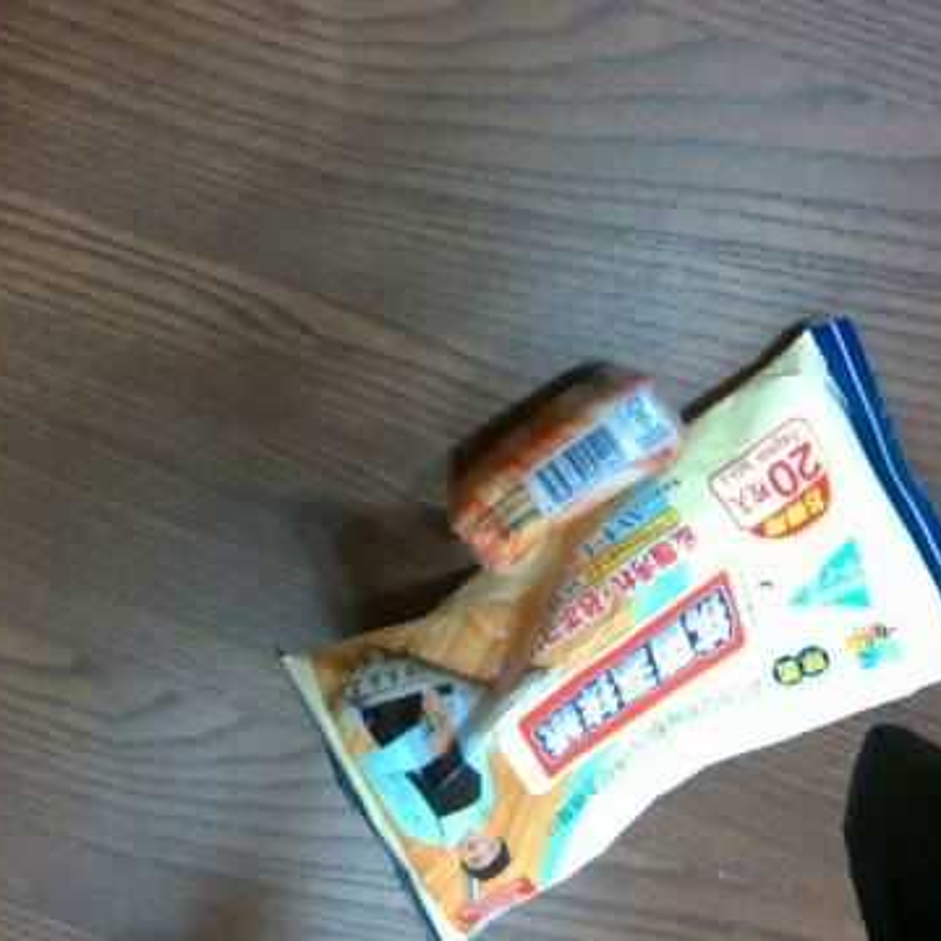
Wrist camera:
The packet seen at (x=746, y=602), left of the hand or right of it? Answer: Right.
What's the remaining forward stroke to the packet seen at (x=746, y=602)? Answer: 16.5 cm.
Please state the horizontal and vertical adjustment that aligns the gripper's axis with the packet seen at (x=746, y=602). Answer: 12.0 cm right; 9.2 cm down.
